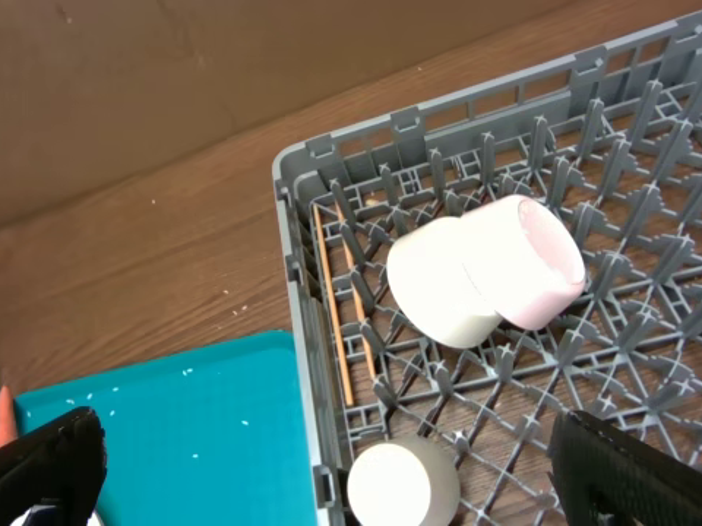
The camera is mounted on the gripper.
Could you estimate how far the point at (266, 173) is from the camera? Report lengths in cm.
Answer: I'd estimate 65 centimeters.
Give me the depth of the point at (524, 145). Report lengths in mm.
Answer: Around 543 millimeters.
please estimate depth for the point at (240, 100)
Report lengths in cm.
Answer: 65 centimeters.
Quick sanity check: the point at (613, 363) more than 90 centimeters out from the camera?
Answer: nope
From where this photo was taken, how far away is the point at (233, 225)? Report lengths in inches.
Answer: That's 24 inches.
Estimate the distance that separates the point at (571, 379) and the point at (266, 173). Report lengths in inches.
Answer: Approximately 17 inches.
